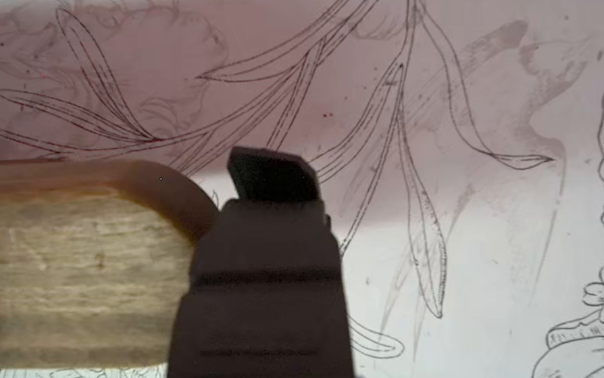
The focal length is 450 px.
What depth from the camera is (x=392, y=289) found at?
0.618 feet

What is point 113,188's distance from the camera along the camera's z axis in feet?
0.330

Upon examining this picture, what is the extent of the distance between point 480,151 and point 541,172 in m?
0.025

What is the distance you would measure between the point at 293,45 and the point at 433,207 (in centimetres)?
8.2

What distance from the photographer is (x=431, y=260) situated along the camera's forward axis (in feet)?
0.613

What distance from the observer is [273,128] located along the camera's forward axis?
0.185 metres

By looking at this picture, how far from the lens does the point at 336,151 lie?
0.185m

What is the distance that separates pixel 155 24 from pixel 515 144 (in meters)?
0.149

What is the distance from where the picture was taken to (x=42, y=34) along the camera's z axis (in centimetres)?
18.5

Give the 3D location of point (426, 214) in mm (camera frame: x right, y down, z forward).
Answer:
(49, 10, 185)

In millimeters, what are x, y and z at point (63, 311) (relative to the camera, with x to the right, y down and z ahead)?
(-59, 28, 108)

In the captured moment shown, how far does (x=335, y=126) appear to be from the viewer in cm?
18.4

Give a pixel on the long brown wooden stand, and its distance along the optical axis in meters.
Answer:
(61, 272), 0.105 meters

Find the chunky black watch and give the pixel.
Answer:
[259, 299]

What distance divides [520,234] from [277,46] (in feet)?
0.389

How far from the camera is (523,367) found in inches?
7.44
